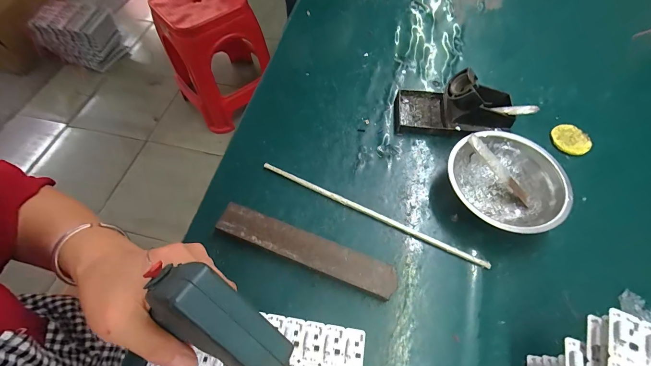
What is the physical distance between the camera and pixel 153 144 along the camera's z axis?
3.873 feet

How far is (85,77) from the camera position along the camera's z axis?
1350 millimetres

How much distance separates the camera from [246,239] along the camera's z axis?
0.315 meters

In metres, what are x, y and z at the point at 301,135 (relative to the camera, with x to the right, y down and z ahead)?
(-0.033, -0.067, 0.407)

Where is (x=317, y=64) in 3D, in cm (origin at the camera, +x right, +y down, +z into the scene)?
(-1.5, -21.8, 53.4)

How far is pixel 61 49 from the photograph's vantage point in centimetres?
128.6

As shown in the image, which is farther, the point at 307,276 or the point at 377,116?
the point at 377,116

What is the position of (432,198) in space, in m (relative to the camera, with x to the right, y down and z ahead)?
(0.131, 0.019, 0.357)

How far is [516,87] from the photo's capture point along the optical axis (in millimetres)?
442

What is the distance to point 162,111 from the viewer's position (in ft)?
4.131

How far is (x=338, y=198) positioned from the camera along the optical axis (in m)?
0.349

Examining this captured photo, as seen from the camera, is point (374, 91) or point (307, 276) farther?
point (374, 91)

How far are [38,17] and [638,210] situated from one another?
6.332ft

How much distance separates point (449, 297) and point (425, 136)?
206mm

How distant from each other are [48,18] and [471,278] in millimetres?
1779

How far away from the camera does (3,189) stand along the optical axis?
270 mm

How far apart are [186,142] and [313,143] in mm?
974

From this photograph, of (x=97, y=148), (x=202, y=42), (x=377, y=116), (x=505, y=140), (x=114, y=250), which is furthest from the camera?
(x=97, y=148)

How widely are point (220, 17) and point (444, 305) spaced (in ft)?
3.311

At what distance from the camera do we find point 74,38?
124.6cm

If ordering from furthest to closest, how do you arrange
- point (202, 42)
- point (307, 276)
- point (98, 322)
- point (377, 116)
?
point (202, 42)
point (377, 116)
point (307, 276)
point (98, 322)

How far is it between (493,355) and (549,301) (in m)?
0.082

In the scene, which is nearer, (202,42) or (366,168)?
(366,168)
